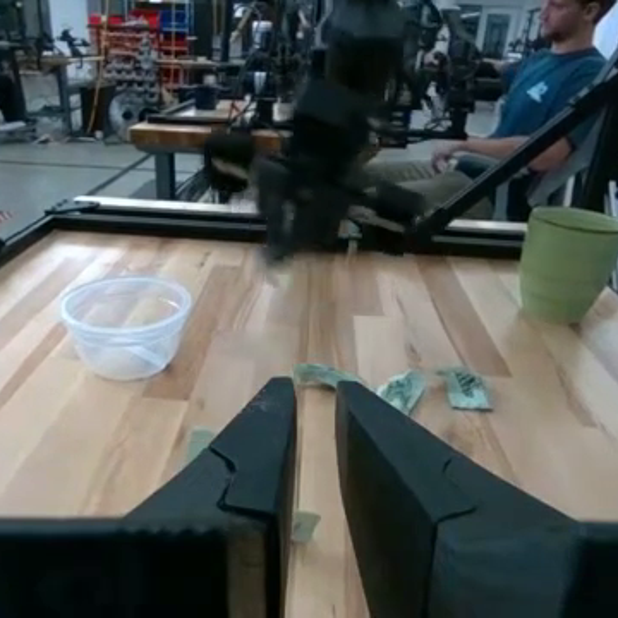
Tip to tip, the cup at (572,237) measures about twelve centimetres.
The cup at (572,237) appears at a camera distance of fifty-two centimetres.
